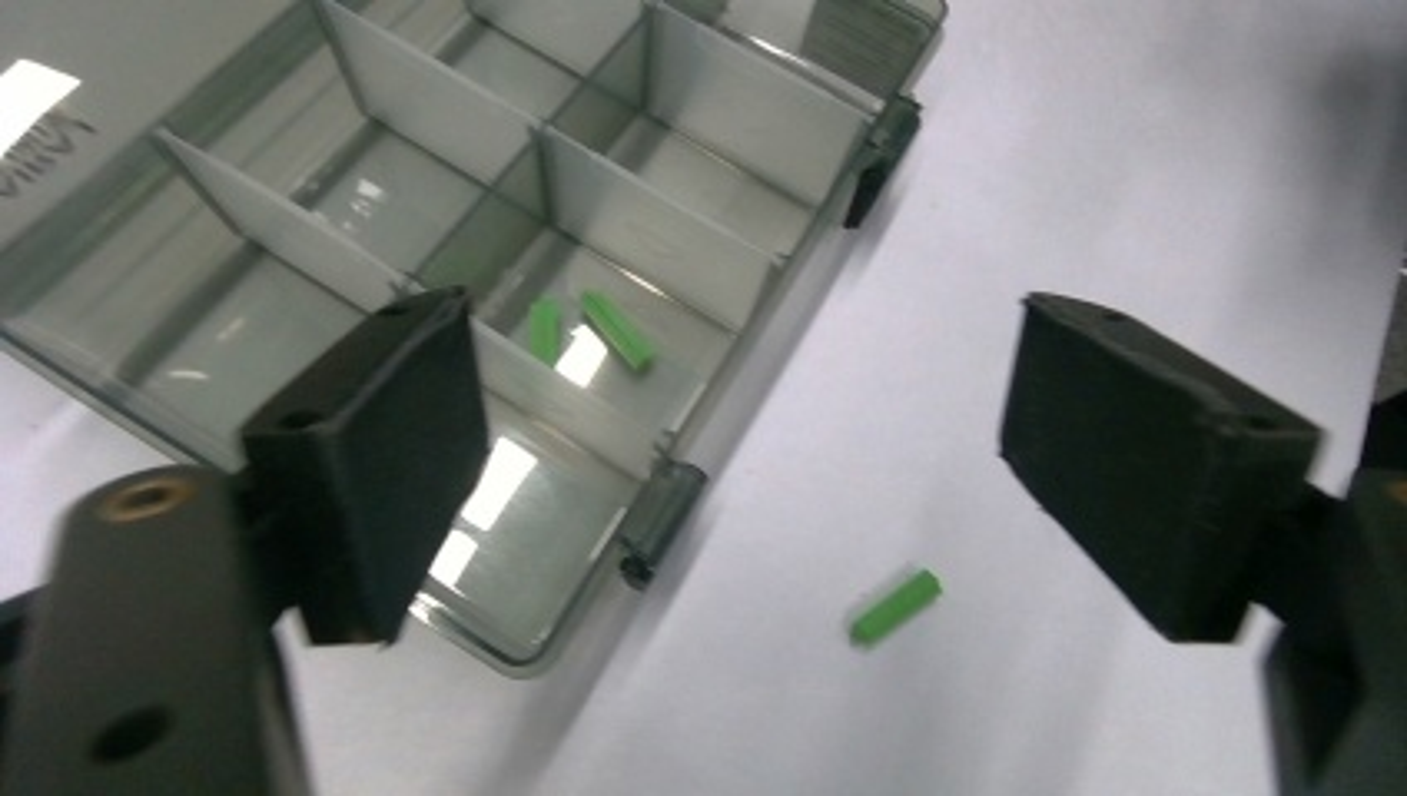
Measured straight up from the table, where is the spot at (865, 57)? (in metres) 0.018 m
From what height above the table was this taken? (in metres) 0.176 m
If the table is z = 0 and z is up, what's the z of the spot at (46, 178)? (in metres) 0.018 m
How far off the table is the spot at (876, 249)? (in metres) 0.000 m
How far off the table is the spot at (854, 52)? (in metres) 0.017 m
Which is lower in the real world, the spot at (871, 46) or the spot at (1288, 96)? The spot at (1288, 96)
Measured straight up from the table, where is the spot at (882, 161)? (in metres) 0.031 m
